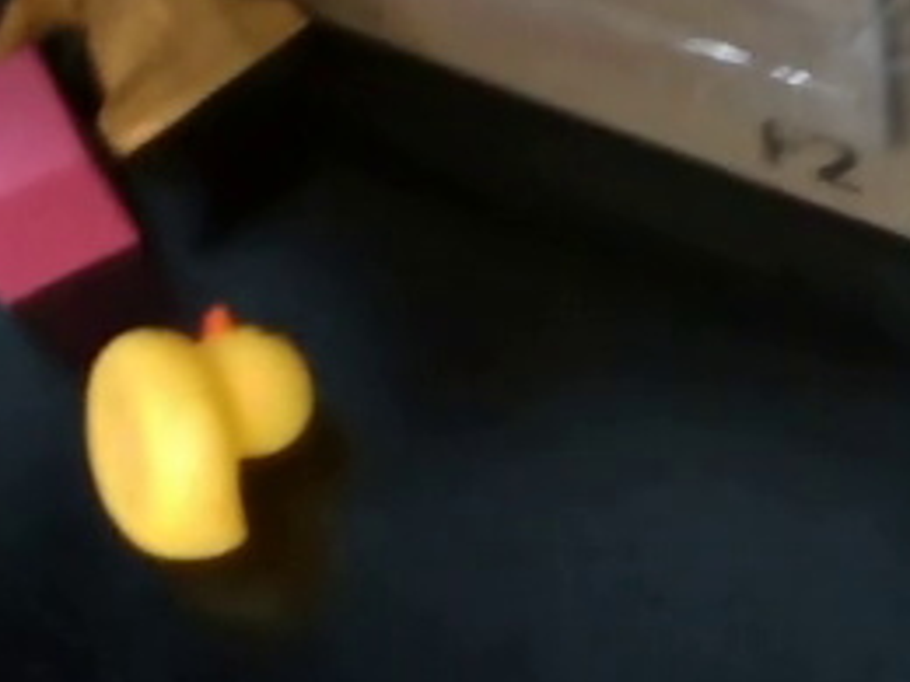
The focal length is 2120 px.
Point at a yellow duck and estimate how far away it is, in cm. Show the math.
Location: (180, 410)
Edges: (124, 532), (241, 325)
Apparent size = sqrt((241 - 124)**2 + (532 - 325)**2) = 238 px
Real size ~ 5.1 cm
Distance = focal length * real size / apparent size = 2120 * 5.1 / 238 = 45.4 cm
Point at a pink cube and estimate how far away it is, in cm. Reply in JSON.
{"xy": [8, 180], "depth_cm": 49.8}
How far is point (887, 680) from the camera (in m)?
0.434
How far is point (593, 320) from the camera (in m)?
0.482
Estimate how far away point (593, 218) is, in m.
0.495
